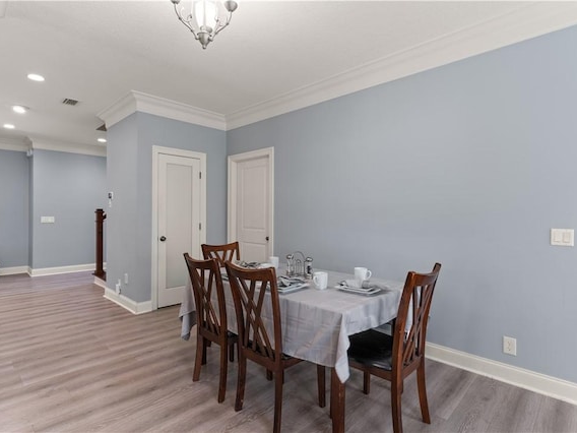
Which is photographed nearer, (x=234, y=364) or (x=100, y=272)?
(x=234, y=364)

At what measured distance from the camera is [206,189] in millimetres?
4855

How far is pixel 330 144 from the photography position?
144 inches

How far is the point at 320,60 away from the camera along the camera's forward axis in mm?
3134

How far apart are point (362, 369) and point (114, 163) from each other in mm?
4384

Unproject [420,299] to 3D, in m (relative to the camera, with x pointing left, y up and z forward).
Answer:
(-0.71, -0.44, 1.78)

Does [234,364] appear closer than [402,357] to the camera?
No

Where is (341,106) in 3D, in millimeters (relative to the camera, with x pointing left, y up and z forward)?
(-568, 1173, 3541)

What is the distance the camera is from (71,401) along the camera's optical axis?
7.18 ft

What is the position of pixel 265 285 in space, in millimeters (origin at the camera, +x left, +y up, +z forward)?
(124, -371, 1802)

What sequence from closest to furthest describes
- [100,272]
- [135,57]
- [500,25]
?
[500,25] < [135,57] < [100,272]

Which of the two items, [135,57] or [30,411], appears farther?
[135,57]

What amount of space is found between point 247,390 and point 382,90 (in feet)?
9.32

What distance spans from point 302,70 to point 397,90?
967 millimetres

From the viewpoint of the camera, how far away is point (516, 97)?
2426mm

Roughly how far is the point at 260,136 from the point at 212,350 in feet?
8.98

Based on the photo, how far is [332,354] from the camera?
1.73 m

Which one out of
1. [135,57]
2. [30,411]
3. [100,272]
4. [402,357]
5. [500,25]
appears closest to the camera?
[402,357]

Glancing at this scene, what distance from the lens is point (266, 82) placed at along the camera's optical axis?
145 inches

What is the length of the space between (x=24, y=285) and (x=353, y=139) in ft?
19.6

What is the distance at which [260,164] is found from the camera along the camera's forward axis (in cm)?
460

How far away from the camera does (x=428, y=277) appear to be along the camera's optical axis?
173 centimetres

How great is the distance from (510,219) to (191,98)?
3.67 metres
